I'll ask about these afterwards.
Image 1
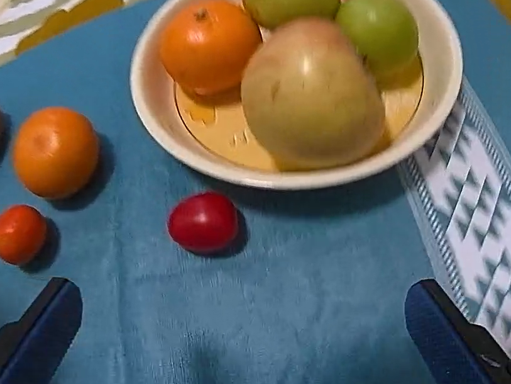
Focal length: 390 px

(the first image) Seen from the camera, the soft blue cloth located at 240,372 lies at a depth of 16.5 centimeters.
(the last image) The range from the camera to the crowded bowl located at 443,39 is 19.7 centimeters.
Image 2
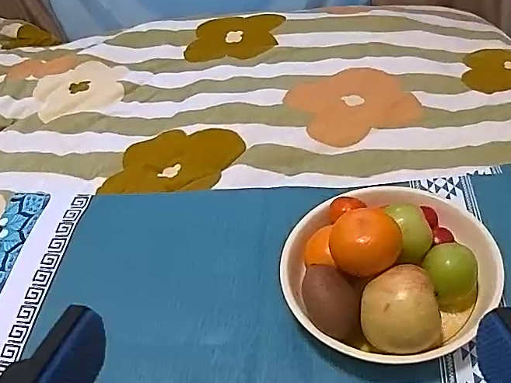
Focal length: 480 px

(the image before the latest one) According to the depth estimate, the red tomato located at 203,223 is 18.1 centimeters from the camera.
